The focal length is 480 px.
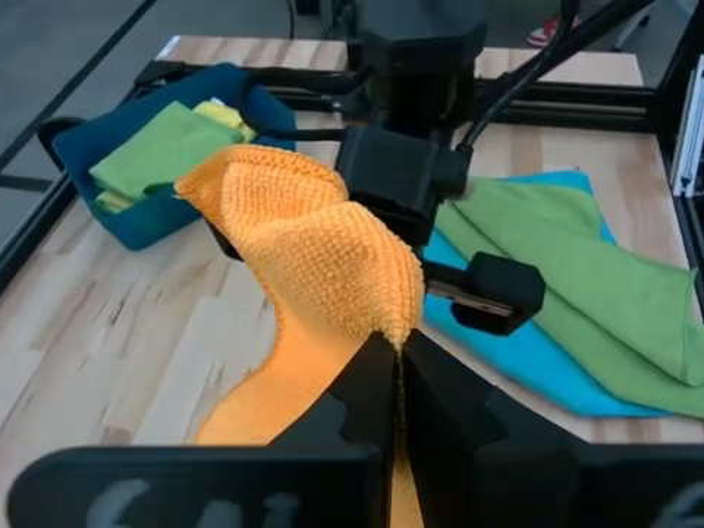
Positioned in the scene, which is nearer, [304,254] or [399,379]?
[399,379]

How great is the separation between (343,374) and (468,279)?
19.0 cm

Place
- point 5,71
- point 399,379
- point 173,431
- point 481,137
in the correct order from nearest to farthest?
point 399,379 < point 173,431 < point 481,137 < point 5,71

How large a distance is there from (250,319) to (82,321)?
0.18 metres

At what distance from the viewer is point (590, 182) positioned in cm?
56.8

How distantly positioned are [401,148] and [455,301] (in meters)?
0.11

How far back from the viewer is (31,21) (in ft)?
9.26

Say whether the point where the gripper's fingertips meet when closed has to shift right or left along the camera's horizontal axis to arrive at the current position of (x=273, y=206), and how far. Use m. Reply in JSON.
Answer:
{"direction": "left", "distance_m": 0.032}

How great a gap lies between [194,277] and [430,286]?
333mm

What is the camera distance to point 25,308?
1.670ft

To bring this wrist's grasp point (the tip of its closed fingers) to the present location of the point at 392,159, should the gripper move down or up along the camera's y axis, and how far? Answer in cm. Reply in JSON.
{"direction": "up", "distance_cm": 7.1}

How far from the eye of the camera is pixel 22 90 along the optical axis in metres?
2.37

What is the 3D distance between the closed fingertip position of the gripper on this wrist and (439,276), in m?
0.16

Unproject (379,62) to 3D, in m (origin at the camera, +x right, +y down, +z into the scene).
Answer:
(0.014, -0.103, 0.244)

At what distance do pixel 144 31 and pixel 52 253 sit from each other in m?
2.62

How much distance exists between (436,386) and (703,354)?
1.500 feet

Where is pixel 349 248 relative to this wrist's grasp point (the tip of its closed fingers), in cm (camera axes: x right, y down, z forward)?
(-1.0, -2.4, 0.7)

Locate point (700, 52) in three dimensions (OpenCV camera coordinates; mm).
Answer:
(386, -235, 525)

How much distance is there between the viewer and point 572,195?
53.6 centimetres

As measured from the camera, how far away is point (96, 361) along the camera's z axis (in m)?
0.47

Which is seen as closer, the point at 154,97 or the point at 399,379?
the point at 399,379

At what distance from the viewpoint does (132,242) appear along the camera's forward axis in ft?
1.75

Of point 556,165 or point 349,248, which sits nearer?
point 349,248

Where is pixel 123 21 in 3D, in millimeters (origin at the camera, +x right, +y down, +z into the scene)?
(-1339, -1425, 2767)

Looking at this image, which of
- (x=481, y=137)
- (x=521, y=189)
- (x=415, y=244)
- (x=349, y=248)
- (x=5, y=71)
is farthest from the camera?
(x=5, y=71)

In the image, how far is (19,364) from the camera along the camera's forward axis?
1.537 feet

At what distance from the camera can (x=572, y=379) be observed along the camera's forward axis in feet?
1.38
